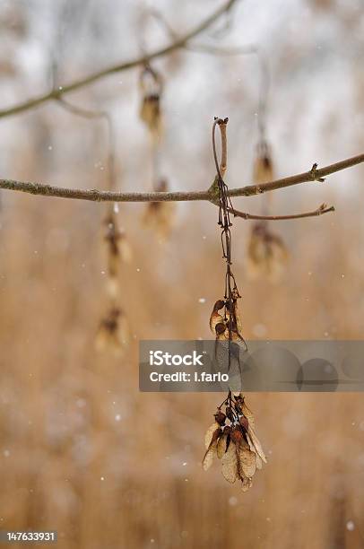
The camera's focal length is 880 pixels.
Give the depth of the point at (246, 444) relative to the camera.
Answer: 60.5 centimetres
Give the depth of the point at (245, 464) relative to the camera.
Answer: 60.1 centimetres
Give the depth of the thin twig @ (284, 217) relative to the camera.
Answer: 66.7 centimetres
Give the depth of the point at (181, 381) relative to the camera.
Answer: 95.3 centimetres
